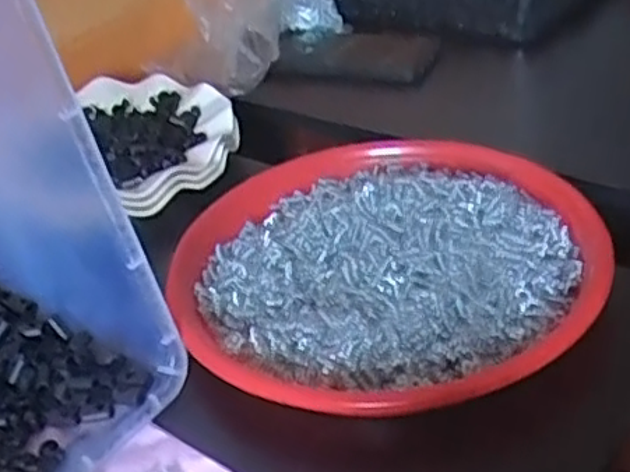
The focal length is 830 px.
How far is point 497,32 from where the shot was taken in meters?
0.735

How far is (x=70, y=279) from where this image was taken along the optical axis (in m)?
0.427

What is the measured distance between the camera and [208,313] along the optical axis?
455 millimetres

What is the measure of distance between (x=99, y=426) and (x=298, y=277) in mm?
135

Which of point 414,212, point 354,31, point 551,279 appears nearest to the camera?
point 551,279

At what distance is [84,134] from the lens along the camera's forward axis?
0.367 metres

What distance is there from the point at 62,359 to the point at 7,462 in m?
0.060

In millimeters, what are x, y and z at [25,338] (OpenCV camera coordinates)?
(-149, 53, 433)

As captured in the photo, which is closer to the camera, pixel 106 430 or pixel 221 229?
pixel 106 430

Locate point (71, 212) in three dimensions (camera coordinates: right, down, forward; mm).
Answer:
(-115, -11, 397)

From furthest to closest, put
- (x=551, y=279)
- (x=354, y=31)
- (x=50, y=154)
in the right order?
(x=354, y=31) → (x=551, y=279) → (x=50, y=154)

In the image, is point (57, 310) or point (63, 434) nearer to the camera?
point (63, 434)

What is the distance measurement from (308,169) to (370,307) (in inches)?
5.75

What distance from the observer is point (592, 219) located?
1.486 feet

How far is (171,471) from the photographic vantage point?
37.5 centimetres

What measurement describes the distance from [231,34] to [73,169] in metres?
0.319

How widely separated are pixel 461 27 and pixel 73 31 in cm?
34.2

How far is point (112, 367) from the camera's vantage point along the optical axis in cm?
42.1

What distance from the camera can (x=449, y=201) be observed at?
480 millimetres

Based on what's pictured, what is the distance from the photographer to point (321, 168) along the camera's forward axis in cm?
55.1

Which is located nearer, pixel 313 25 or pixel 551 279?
pixel 551 279

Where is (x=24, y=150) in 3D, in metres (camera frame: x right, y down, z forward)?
(-0.133, -0.039, 0.386)

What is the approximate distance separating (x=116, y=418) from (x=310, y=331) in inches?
4.08
